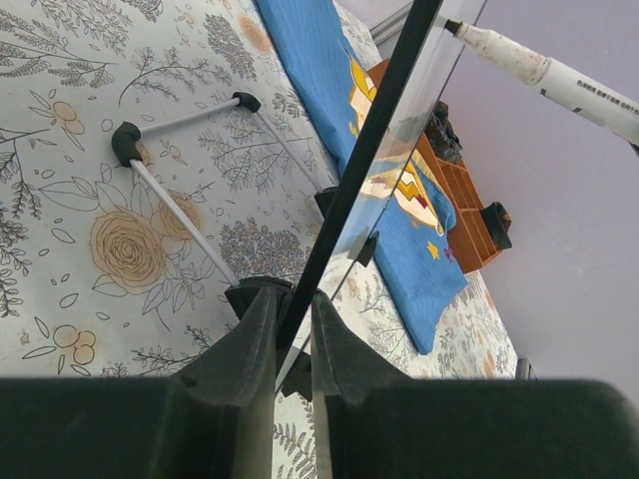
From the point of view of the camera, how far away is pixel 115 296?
0.18 meters

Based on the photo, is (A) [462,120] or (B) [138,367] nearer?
(B) [138,367]

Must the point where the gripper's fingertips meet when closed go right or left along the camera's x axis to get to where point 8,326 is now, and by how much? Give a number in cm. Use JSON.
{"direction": "left", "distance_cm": 10.1}

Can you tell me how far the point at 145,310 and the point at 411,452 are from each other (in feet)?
0.60

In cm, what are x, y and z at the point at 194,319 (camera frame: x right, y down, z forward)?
(-6.3, 4.1, 21.4)

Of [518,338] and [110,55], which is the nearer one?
[110,55]

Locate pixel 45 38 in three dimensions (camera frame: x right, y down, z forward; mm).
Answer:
(-135, -99, 204)

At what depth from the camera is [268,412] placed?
0.09 m

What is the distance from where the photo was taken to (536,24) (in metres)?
0.80

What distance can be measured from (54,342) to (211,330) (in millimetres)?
82

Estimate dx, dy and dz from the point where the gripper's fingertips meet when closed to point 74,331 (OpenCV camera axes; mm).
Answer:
(-87, 16, 13)

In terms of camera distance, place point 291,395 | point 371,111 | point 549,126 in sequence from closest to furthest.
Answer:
point 371,111 → point 291,395 → point 549,126

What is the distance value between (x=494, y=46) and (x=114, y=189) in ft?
0.56

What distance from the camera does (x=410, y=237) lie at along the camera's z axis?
51.2cm

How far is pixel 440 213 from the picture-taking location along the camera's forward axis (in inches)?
24.30

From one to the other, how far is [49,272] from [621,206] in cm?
88.8

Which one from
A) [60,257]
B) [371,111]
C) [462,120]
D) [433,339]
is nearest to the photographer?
[371,111]

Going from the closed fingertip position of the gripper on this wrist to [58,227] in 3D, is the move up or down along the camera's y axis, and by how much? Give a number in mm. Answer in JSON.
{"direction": "up", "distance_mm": 25}

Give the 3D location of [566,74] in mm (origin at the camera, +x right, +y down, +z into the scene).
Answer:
(75, -50, 132)

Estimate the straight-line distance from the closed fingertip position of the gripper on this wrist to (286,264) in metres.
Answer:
0.15

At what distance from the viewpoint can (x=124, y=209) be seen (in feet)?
0.67

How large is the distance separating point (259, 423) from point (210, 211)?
0.20m

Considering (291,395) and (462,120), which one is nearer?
(291,395)

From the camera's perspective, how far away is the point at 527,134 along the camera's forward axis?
2.709 ft

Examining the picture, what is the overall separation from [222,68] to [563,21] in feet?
2.38

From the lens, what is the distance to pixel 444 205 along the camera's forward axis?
0.62 metres

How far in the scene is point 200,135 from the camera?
27.7 cm
